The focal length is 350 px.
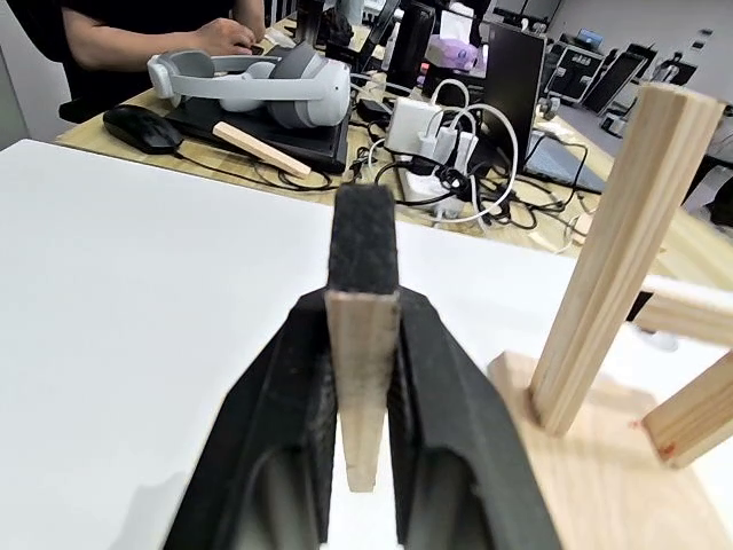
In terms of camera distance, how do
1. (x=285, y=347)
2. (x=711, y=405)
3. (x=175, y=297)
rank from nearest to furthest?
1. (x=285, y=347)
2. (x=711, y=405)
3. (x=175, y=297)

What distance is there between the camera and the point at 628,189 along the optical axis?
15.7 centimetres

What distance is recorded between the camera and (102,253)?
11.87 inches

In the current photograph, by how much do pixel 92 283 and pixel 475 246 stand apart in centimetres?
42.1

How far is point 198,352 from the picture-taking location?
25.5cm

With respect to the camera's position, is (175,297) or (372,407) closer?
(372,407)

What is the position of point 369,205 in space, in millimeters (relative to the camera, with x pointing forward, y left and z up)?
(70, -1, 16)

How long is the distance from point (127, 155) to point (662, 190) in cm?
52.7

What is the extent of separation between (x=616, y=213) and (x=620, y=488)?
186mm

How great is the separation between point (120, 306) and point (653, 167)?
339 millimetres

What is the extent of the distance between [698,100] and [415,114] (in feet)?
1.50

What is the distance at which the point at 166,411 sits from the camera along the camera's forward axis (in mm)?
219

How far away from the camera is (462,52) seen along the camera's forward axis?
1019 millimetres

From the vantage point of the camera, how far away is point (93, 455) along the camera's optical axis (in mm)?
192

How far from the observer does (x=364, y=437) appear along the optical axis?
89 millimetres

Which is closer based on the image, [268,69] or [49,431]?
[49,431]

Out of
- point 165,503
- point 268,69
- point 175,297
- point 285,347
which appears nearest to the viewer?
point 285,347

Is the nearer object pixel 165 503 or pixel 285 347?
pixel 285 347

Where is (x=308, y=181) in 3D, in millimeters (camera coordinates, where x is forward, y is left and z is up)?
(502, 81, 148)

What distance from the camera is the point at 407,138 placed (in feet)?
1.82

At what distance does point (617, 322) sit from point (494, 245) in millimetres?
306

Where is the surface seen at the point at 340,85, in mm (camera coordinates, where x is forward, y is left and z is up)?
(526, 35, 299)

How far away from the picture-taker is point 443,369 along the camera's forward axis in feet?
0.20
